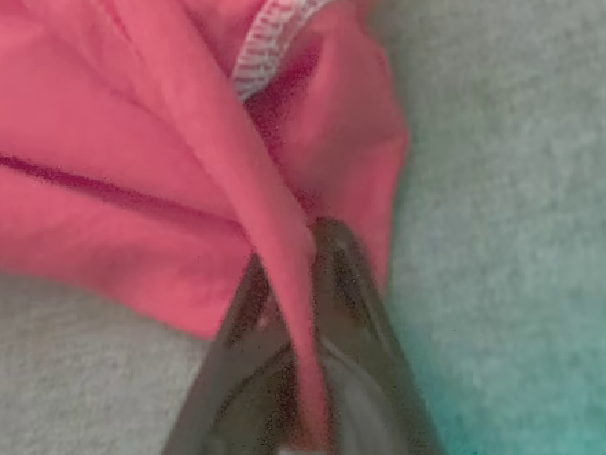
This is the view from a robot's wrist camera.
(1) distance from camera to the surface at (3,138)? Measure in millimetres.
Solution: 117 mm.
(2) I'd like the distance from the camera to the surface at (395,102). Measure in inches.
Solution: 4.1 in.
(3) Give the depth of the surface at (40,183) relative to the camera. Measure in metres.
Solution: 0.116 m.
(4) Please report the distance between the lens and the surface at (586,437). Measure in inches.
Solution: 3.1 in.
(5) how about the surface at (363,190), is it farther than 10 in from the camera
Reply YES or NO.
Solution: NO.
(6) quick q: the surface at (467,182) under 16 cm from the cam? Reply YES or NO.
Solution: YES.
